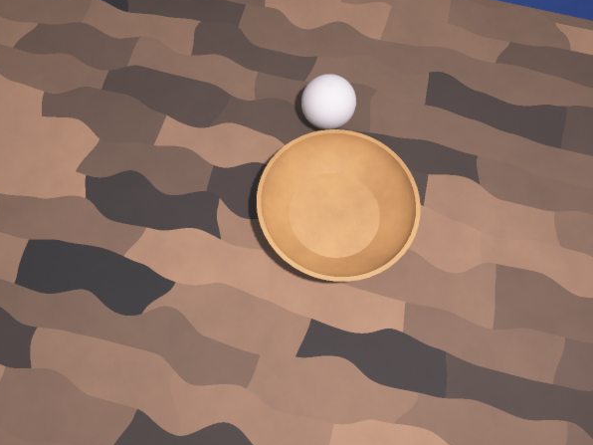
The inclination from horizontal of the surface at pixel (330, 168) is 35°.
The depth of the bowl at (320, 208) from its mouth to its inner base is 0.03 meters.
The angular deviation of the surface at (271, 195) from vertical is 40°.
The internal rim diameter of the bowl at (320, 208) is 0.15 meters.
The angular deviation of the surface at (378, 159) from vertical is 36°.
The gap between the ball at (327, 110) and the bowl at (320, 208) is 0.01 meters.
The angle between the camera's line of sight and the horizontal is 70°.
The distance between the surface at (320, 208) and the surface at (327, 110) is 0.10 meters.
